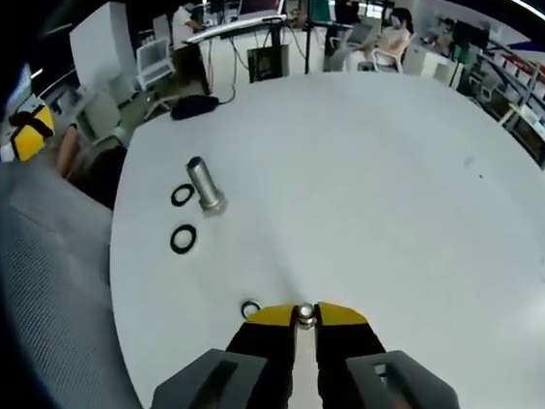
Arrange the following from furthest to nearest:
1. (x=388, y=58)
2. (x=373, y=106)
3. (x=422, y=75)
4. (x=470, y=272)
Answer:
(x=422, y=75) > (x=388, y=58) > (x=373, y=106) > (x=470, y=272)

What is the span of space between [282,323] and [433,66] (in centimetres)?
378.8

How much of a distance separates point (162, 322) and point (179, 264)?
64 millimetres

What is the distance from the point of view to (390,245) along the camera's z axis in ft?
0.586

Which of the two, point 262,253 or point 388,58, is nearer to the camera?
point 262,253

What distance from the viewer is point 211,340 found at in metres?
0.144

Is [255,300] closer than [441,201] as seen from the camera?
Yes

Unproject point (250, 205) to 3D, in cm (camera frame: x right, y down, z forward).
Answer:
(-2.4, 0.1, 22.6)

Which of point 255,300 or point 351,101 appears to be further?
point 351,101

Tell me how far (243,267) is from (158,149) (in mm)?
283

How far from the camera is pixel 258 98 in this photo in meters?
0.399

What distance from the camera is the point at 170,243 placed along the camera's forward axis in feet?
0.676

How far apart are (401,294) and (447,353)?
3.50 inches

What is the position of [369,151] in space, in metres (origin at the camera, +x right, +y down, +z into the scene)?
(0.138, -0.079, 0.266)

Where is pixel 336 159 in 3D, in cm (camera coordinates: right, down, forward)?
(8.5, -6.2, 25.9)

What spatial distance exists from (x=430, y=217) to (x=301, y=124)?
24.1 cm

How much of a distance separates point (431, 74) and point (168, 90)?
4129mm

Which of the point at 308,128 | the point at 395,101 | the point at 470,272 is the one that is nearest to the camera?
the point at 470,272

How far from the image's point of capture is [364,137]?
28.7cm

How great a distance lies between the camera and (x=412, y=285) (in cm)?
15.0

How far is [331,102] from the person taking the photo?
0.366 metres

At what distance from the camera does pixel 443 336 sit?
11.0 centimetres

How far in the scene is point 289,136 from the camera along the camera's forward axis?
0.298 m
